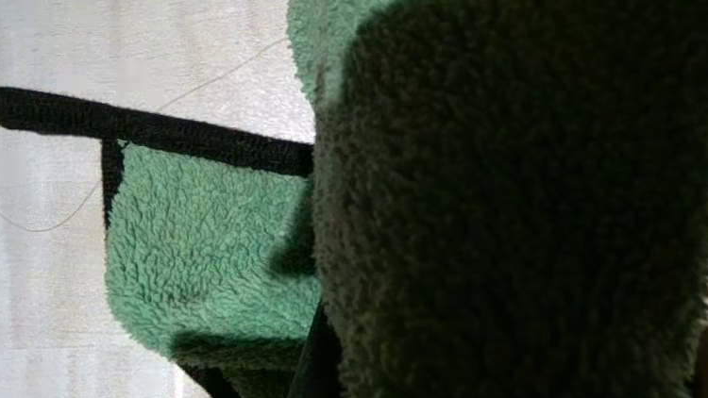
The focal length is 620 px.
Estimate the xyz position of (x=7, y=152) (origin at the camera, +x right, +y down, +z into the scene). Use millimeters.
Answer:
(-78, -11, 142)

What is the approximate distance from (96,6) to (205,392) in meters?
0.090

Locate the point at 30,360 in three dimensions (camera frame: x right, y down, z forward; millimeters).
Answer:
(-72, 36, 143)

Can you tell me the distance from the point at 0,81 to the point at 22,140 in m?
0.015

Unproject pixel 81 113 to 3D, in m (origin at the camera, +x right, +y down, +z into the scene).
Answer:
(-0.060, -0.019, 0.139)

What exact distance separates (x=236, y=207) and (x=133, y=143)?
1.17 inches

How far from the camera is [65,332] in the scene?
0.142 m

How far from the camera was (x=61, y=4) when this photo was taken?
140 mm

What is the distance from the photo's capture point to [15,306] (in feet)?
0.470

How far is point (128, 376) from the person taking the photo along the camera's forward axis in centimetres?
14.0

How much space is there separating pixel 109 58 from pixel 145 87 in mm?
11

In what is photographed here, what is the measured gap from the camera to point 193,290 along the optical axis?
0.389 ft

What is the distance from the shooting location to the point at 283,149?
0.130 metres

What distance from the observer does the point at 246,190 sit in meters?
0.126

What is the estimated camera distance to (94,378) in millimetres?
141

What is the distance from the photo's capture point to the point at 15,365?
143 mm
